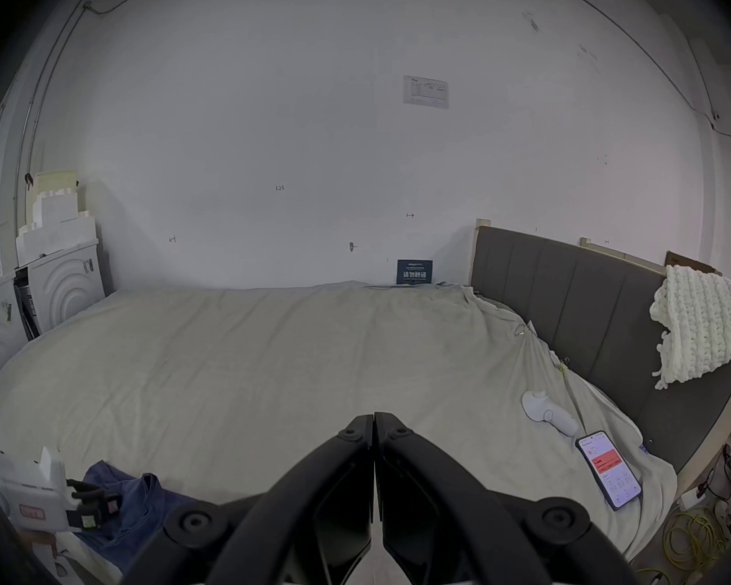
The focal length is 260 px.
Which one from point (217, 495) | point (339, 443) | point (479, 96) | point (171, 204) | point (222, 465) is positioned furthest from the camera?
point (171, 204)

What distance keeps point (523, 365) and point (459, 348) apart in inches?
6.66

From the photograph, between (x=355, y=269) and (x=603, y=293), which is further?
(x=355, y=269)

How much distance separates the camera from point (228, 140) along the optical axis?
3.245ft

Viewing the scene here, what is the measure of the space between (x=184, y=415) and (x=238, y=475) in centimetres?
18.7

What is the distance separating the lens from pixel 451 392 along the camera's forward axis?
46.4 cm

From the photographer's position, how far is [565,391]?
414 mm

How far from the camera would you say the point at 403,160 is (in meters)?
1.077

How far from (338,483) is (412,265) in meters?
1.211

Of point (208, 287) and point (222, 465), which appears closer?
point (222, 465)

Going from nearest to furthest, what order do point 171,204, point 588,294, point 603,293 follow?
point 603,293 < point 588,294 < point 171,204

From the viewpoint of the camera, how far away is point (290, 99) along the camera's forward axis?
0.951 metres

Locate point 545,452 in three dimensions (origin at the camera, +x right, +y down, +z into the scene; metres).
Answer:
(0.299, 0.266, 0.299)

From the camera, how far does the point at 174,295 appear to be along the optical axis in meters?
1.006

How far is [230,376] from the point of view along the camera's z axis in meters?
0.504

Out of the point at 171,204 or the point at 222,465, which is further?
the point at 171,204

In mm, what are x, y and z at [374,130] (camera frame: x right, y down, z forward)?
(31, -744, 1025)

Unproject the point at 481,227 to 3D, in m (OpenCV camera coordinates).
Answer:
(0.523, -0.303, 1.061)

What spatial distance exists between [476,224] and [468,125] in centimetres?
50.7

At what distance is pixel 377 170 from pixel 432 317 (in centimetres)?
72.1

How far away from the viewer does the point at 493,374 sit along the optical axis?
0.499 meters

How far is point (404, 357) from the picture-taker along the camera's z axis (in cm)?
58.7

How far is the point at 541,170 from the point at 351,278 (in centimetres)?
120.3
